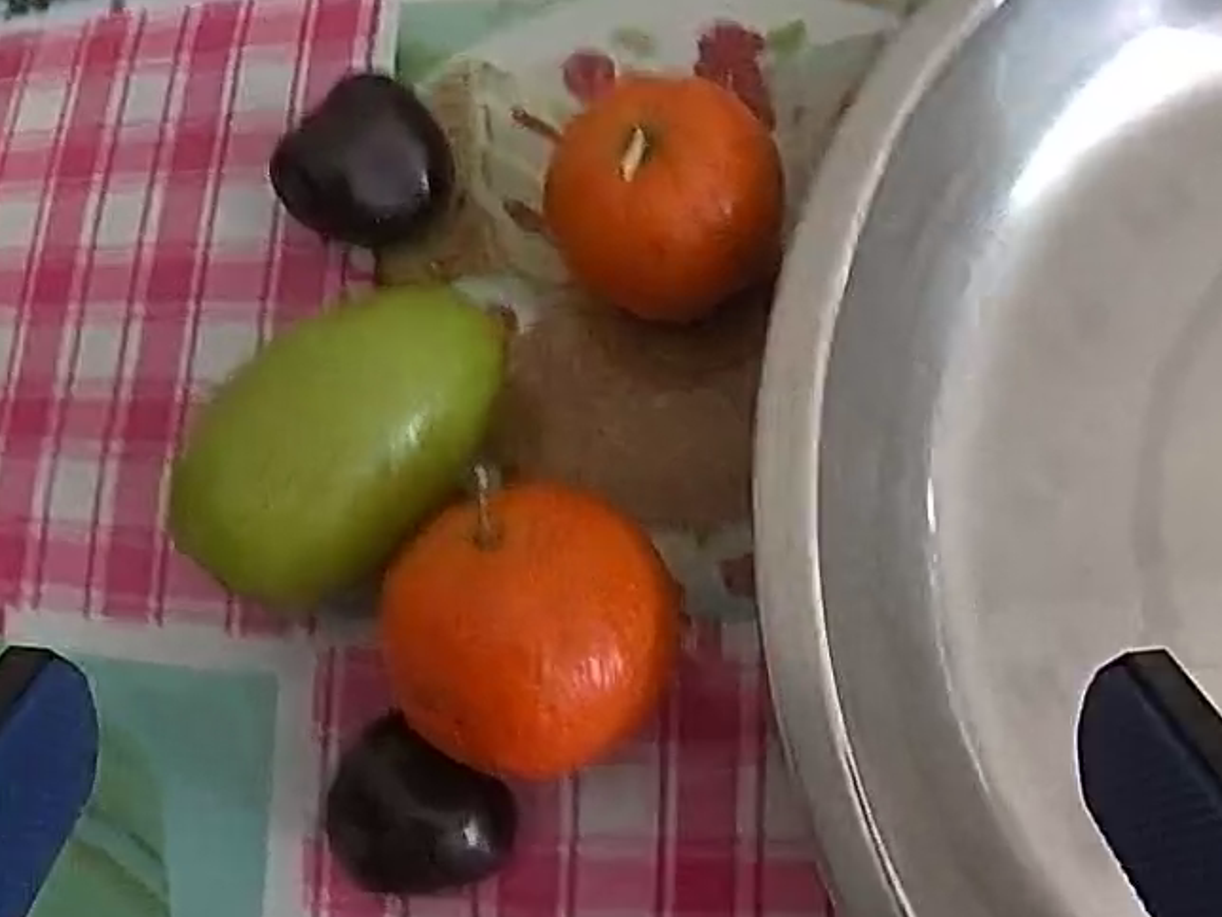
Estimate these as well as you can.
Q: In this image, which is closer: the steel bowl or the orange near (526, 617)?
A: orange
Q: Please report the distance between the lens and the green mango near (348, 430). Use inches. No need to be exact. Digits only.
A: 6
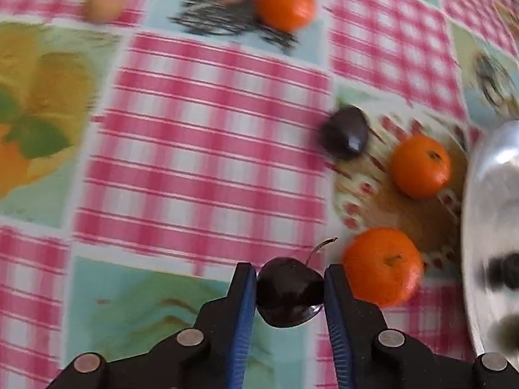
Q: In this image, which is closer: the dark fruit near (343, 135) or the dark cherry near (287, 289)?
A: dark cherry
